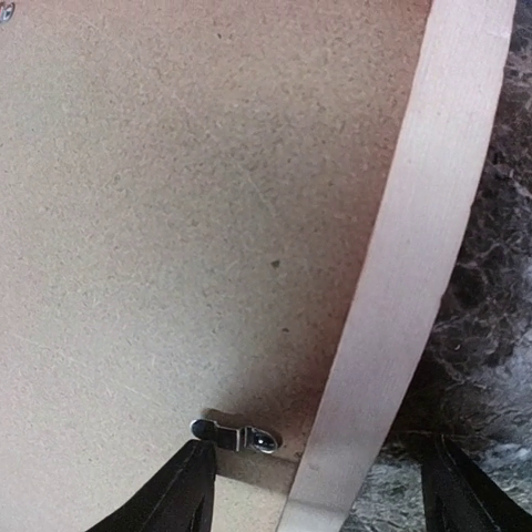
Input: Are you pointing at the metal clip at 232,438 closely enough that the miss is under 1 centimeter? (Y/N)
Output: N.
